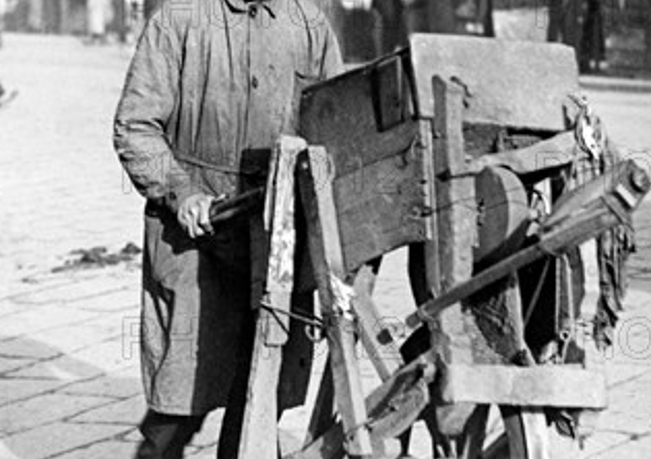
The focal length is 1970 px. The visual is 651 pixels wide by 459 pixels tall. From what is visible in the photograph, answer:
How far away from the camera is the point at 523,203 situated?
13.3 feet

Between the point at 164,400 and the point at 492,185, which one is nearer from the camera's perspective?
the point at 492,185

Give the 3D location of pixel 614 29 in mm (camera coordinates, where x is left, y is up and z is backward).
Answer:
(-3789, 2612, -25801)

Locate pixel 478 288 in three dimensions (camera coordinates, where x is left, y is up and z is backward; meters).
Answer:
(-0.31, -0.12, -4.01)

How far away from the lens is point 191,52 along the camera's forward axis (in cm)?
489

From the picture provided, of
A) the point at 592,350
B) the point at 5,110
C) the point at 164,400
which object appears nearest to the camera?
the point at 164,400

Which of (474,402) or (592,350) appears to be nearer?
(474,402)

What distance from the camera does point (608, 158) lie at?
4084 mm

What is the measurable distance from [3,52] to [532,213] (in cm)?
3577

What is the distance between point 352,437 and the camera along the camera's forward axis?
4.39 metres

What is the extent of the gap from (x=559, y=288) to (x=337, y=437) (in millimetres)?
661

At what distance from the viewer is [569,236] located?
3.81m

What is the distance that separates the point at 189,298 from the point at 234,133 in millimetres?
431

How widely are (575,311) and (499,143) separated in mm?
396

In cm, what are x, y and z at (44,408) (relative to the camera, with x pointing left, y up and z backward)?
(103, -66, -722)

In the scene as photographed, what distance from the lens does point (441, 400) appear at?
4.17 metres

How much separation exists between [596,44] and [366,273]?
23031 mm

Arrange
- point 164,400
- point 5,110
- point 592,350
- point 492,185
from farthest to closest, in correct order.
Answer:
1. point 5,110
2. point 592,350
3. point 164,400
4. point 492,185

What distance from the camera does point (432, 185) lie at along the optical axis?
4.10 m

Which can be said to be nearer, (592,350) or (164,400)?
(164,400)

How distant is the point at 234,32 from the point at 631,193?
1.50 metres

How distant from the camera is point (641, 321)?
8489 mm

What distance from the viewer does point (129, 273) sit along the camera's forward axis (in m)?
10.2
